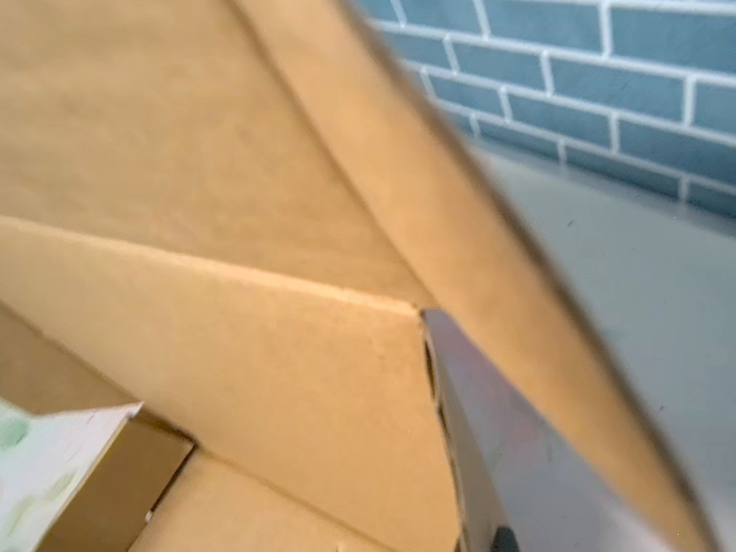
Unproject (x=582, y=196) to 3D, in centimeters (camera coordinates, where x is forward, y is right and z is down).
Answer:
(36.0, 18.4, -6.4)

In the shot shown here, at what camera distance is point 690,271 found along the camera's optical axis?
27.3 cm

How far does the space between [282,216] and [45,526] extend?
477 millimetres

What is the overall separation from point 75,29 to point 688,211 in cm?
39.0

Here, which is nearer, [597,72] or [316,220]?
[316,220]

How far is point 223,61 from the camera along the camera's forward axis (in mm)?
57

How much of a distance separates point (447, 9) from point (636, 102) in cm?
19.8

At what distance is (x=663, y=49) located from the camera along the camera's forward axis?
0.873 feet

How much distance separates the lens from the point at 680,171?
1.028ft

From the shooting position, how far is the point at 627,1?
26.8 centimetres

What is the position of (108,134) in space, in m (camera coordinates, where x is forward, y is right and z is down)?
(0.079, -0.036, -0.019)

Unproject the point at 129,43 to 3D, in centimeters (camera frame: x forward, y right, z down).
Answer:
(6.3, -2.6, -2.5)

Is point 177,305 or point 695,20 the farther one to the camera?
point 695,20

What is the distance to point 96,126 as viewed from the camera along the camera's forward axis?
7.9 cm

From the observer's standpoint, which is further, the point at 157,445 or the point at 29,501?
the point at 29,501

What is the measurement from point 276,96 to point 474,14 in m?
0.407

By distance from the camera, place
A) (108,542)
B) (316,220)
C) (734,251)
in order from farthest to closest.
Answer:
(108,542)
(734,251)
(316,220)

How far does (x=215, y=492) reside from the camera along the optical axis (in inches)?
13.41

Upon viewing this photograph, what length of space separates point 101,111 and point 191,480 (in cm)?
33.3

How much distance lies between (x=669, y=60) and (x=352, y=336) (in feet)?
0.999

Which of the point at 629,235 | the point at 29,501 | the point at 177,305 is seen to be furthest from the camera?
the point at 29,501

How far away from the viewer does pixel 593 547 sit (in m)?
0.215

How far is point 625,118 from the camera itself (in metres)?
0.328
